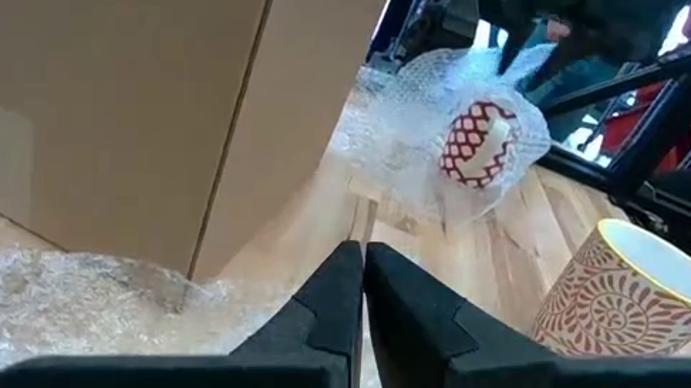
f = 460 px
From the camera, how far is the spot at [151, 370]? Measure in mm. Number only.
34
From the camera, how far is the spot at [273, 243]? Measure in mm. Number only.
328
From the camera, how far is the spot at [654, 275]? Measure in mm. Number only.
288
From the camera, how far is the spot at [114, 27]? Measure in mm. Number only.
187
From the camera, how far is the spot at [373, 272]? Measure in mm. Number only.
89
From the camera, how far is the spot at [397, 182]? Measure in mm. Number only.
483
